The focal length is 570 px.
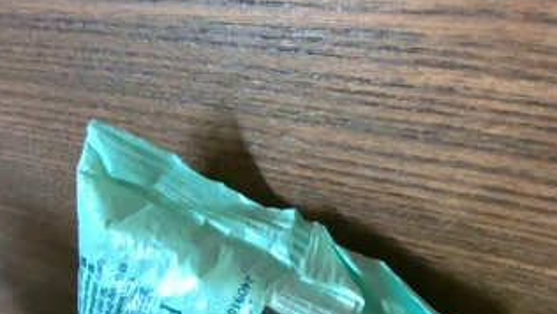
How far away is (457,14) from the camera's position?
7.8cm

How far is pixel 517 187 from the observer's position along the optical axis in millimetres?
80

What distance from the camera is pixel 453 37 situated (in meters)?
0.079

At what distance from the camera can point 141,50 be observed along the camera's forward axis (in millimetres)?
109

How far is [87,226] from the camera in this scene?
0.310ft

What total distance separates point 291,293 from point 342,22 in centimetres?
4.1

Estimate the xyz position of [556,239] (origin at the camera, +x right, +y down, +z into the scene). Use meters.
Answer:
(0.041, 0.012, 0.079)

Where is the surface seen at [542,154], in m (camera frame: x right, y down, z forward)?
(0.037, 0.000, 0.077)

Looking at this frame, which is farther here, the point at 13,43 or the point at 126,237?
the point at 13,43

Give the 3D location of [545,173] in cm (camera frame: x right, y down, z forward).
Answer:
(3.8, 0.2, 7.8)

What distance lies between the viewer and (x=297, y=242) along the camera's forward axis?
0.090 metres

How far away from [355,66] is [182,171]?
3.3cm

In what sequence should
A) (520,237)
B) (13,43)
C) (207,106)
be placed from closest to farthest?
(520,237)
(207,106)
(13,43)

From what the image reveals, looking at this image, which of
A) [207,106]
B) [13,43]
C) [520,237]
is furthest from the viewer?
[13,43]

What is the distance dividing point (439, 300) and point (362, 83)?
1.50 inches

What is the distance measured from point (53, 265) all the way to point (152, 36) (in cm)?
6.9

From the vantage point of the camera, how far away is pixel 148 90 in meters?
0.111

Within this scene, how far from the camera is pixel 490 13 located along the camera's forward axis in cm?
7.6

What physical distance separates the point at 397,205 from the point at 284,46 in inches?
1.23

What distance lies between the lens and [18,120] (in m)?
0.133

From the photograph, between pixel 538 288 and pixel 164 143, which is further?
pixel 164 143

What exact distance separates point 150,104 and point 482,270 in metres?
0.067

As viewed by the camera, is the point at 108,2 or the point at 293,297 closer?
the point at 293,297
